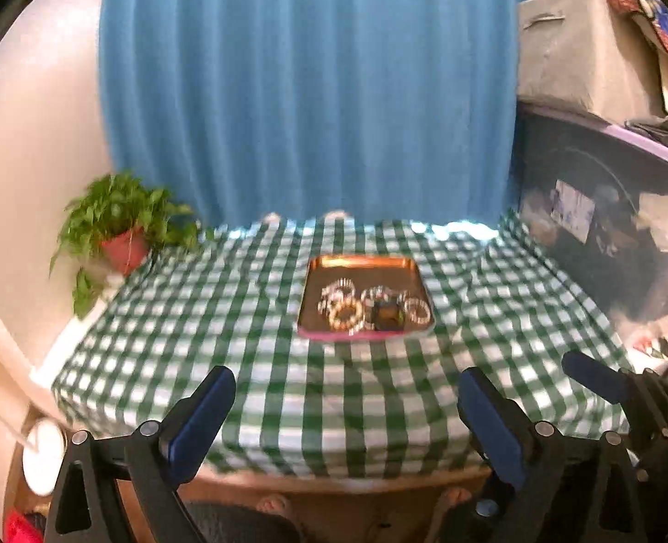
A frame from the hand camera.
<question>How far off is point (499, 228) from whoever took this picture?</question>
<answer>around 0.791 m</answer>
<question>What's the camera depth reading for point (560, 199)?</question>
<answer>around 0.535 m</answer>
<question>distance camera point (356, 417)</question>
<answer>around 0.358 m</answer>
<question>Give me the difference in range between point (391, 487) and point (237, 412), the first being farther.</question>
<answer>around 0.247 m</answer>
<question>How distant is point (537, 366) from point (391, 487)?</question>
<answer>around 0.534 m</answer>
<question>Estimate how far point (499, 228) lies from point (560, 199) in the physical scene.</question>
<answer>around 0.265 m</answer>
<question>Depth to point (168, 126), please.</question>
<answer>around 0.647 m</answer>
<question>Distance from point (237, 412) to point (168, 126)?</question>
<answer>around 0.776 m</answer>
